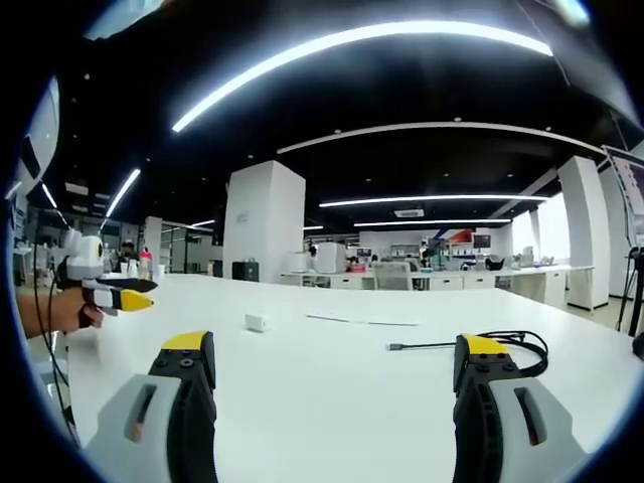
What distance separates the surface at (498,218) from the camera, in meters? The surface at (498,218) sits 4.877 m from the camera.
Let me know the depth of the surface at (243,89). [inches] The surface at (243,89) is at a depth of 69.9 in.
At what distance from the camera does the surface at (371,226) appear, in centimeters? The camera is separated from the surface at (371,226) by 578.9 cm.
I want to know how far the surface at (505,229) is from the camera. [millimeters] Looking through the camera, the surface at (505,229) is about 4852 mm away.
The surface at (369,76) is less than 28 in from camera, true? No
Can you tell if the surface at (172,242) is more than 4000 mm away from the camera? Yes
